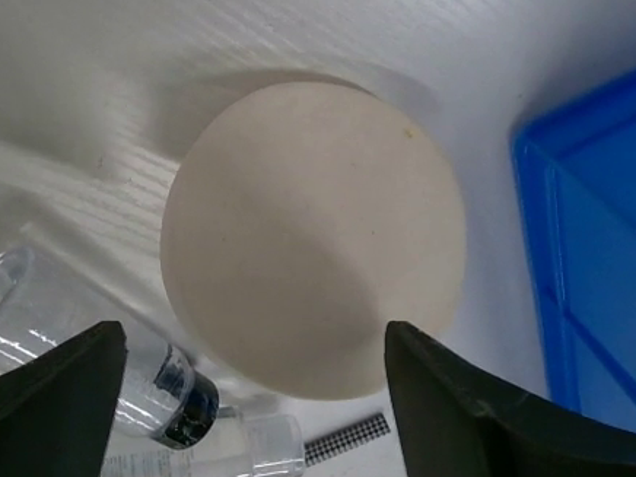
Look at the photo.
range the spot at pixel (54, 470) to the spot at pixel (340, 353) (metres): 0.080
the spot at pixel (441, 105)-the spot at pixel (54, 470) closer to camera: spot at pixel (54, 470)
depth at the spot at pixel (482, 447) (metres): 0.073
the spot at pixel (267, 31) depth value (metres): 0.154
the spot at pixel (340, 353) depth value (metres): 0.153
